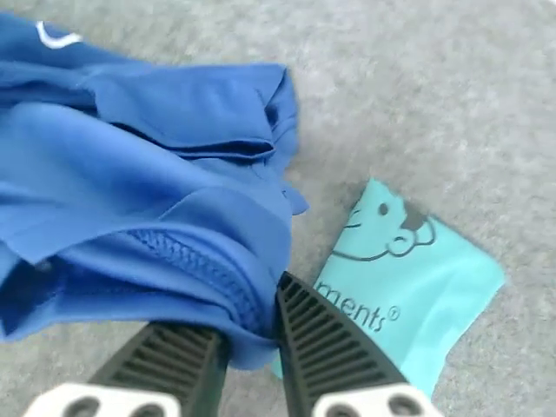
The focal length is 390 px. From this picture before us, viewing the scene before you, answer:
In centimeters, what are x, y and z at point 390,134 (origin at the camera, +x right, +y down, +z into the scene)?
(9.1, -6.6, 34.5)

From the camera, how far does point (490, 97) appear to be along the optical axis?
37.7 cm

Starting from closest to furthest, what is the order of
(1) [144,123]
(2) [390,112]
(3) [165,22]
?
(1) [144,123]
(3) [165,22]
(2) [390,112]

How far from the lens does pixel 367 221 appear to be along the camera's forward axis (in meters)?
0.311

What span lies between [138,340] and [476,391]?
36.3 centimetres

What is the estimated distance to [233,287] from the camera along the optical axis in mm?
110

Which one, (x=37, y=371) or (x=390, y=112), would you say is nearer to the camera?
(x=37, y=371)

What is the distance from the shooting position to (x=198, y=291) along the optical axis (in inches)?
4.18

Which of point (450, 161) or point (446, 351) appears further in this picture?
point (450, 161)

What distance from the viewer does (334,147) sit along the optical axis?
1.078 feet

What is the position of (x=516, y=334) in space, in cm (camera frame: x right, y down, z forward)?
(21.8, 11.9, 37.3)

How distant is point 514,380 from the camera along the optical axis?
370 millimetres

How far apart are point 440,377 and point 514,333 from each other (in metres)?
0.088

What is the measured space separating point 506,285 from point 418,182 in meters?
0.134

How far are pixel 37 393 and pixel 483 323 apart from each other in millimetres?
363

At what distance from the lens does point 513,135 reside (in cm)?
38.3

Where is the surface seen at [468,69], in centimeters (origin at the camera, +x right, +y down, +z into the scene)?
(17.2, -13.2, 37.1)

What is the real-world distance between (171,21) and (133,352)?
27.4cm

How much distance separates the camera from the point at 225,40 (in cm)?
30.6

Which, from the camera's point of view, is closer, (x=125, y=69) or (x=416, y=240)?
(x=125, y=69)

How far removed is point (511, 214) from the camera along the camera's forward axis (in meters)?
0.378

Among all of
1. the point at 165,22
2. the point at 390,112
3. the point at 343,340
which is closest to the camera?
the point at 343,340

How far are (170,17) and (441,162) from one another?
25.8 cm
